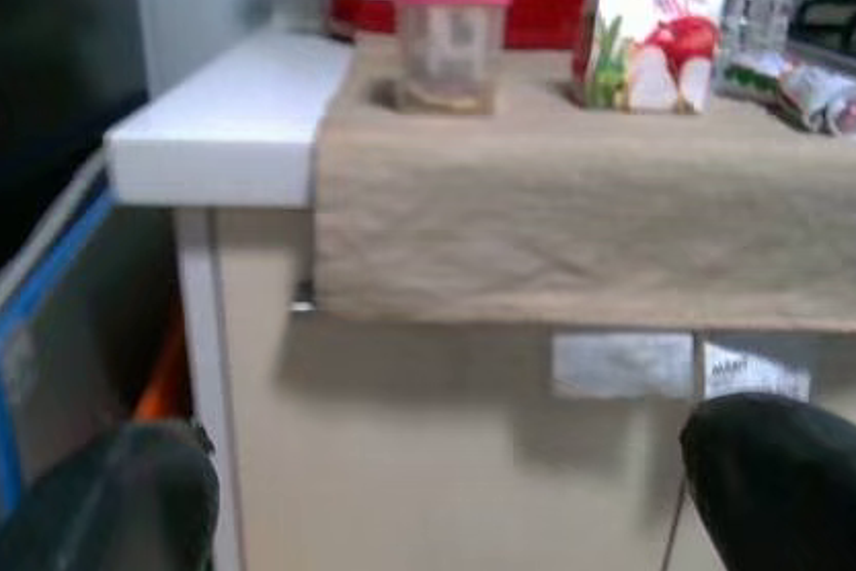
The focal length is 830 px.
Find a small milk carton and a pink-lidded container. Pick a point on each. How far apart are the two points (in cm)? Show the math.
Small milk carton: at (643, 56), depth ~ 45.2 cm
Pink-lidded container: at (448, 15), depth ~ 41.6 cm
Offset in the image plane ~ 10.9 cm
Depth offset = 45.2 - 41.6 = 3.6 cm
Total distance = sqrt(offset in the image plane**2 + depth offset**2) = sqrt(10.9**2 + 3.6**2) = 11.5 cm
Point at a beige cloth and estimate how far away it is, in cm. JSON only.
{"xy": [549, 212], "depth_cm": 40.1}
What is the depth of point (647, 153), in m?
0.406
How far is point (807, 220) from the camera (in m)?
0.404
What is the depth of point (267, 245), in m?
0.445
